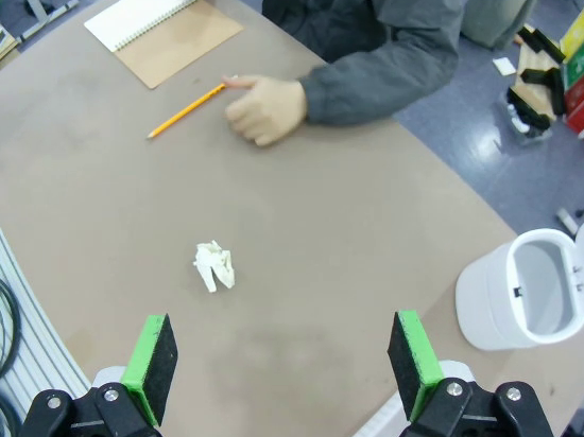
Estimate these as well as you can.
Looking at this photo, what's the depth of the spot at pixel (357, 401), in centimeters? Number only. 44.4
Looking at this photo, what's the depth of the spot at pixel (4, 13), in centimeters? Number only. 191.3
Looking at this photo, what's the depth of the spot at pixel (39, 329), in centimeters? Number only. 57.9
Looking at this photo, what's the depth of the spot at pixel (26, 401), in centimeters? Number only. 52.7
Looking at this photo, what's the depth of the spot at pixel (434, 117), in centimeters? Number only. 169.6
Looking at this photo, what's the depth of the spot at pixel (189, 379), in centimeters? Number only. 44.3
